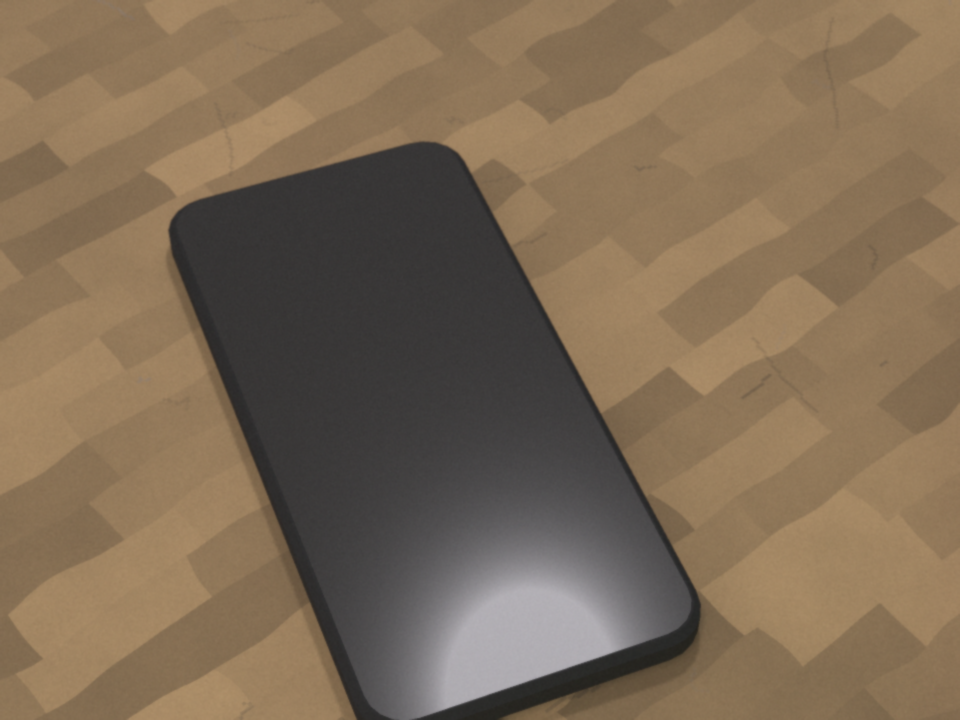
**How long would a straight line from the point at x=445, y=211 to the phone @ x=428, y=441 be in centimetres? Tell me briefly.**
Measured in 3D, the distance from the point at x=445, y=211 to the phone @ x=428, y=441 is 6.5 centimeters.

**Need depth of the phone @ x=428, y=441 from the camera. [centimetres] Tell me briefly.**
The depth of the phone @ x=428, y=441 is 42.3 centimeters.

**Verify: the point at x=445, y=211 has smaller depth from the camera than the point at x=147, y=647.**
no

